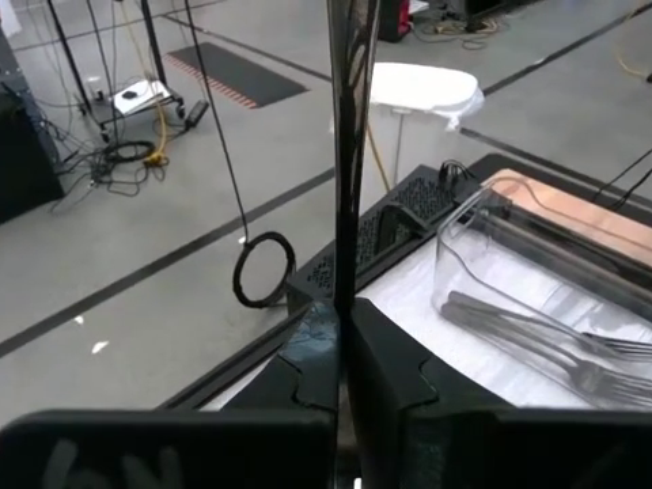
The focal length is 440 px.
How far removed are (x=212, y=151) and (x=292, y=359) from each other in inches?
101.22

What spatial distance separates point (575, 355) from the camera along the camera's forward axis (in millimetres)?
488

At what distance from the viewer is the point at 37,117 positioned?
1975 mm

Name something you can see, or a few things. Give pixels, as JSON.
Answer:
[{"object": "clear bin", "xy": [505, 232]}]

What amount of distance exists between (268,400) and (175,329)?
160.6cm

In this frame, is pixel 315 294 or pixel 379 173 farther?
pixel 379 173

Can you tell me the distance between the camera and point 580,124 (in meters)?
2.686

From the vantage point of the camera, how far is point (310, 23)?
426.1 centimetres

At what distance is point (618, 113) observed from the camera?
9.112ft

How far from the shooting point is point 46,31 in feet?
10.183

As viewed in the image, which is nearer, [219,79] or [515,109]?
[515,109]

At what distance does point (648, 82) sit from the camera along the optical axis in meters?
3.092

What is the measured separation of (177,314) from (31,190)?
44.57 inches

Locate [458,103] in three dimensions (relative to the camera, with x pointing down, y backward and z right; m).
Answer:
(-0.481, -1.545, 0.448)

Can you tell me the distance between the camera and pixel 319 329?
0.087 m

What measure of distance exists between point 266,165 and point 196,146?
1.650 ft

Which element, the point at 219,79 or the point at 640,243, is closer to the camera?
the point at 640,243

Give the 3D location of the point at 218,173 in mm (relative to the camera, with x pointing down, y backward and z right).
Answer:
(-382, -2328, -584)
